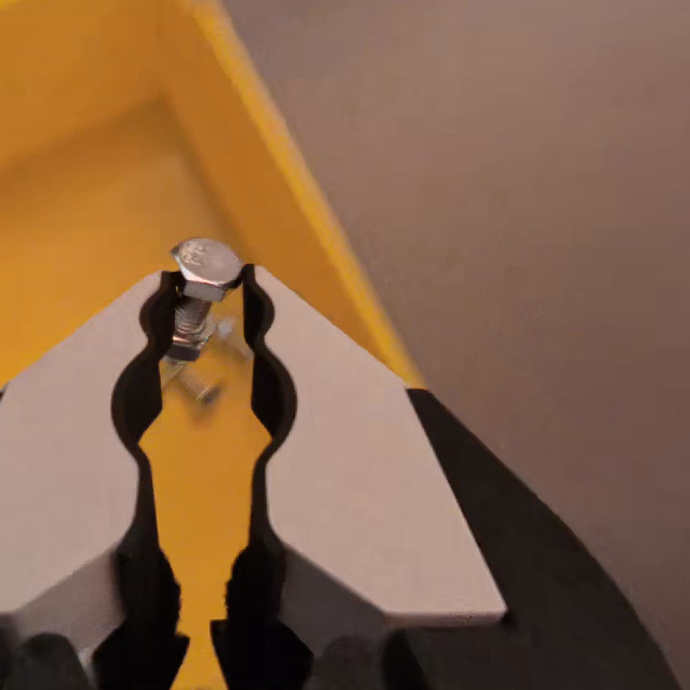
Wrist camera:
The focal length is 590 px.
1. From the camera, how far is the bolt at <200, 272>, in mm? Roughly is fine.
Approximately 135 millimeters.
2. i need the depth for pixel <214, 235>
[mm] Roughly is fine.
Approximately 313 millimeters.
3. When you look at this picture and think about how far things are from the camera, which would you say is nearer, pixel <284, 513> or pixel <523, 430>?
Pixel <284, 513>.
4. Please report the distance between the lens and pixel <386, 649>. [mm] Roughly is fine.
Approximately 66 millimeters.
5. What's the z-distance of pixel <652, 57> from the camera, in mm? Roughly is fine.
Approximately 383 millimeters.
6. Give me the depth of pixel <558, 293>. [mm] Roughly is fine.
Approximately 359 millimeters.
7. how far away is the bolt at <200, 272> from pixel <214, 235>
[mm] Roughly is fine.
Approximately 188 millimeters.
